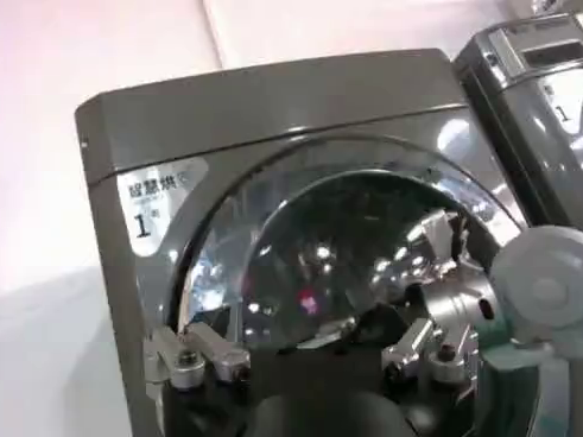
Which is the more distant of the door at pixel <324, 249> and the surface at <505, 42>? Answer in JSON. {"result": "surface at <505, 42>"}
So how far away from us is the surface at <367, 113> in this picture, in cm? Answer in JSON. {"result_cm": 65.1}
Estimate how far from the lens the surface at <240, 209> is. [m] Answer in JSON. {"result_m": 0.502}
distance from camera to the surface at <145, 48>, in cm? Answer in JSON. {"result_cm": 149.9}
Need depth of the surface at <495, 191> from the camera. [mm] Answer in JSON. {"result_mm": 658}
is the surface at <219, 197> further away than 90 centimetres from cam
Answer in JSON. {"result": false}
